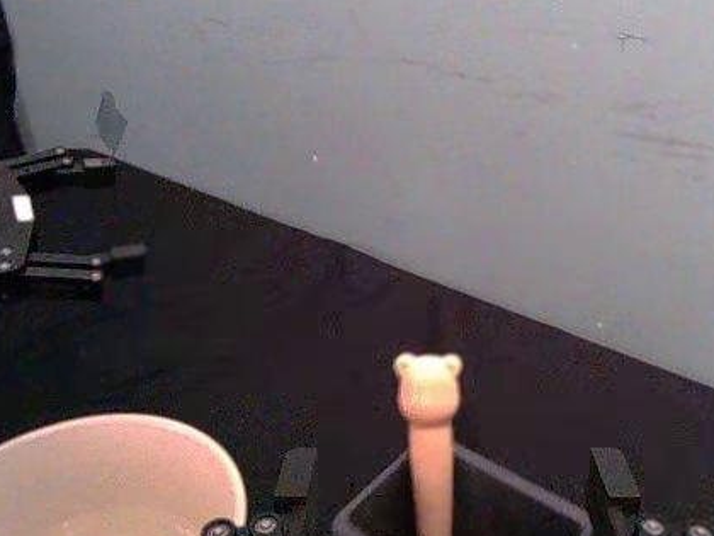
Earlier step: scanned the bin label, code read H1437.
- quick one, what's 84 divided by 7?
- 12
- Find the distance between pixel (189,279) and the camera. I need it in metres. Round it.
- From the viewpoint of this photo, pixel (189,279) is 0.59m away.
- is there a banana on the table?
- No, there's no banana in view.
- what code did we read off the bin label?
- H1437
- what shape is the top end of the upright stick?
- an animal head with two round ears
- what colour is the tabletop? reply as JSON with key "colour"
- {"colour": "black"}
